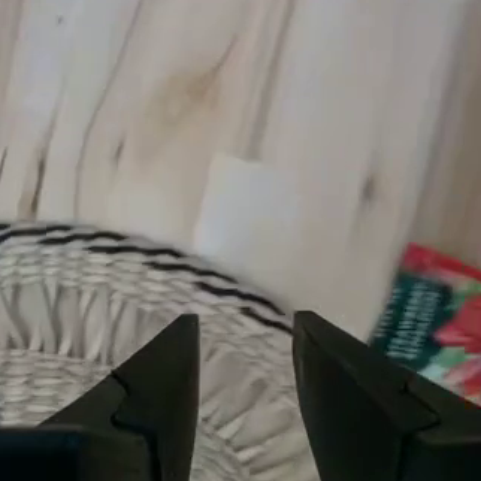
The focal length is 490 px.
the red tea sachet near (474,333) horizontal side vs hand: right
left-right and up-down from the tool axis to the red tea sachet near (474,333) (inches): right by 4, down by 2
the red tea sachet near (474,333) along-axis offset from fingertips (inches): 3
